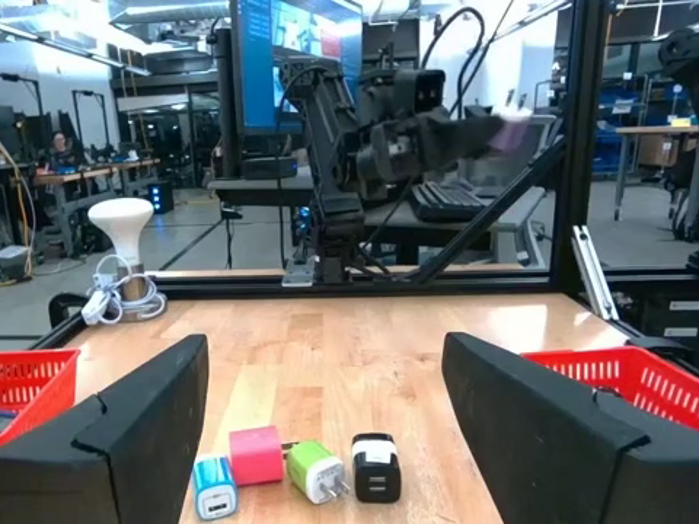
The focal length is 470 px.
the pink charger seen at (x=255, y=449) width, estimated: 3.9cm
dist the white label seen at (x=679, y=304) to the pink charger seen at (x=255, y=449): 71.4cm
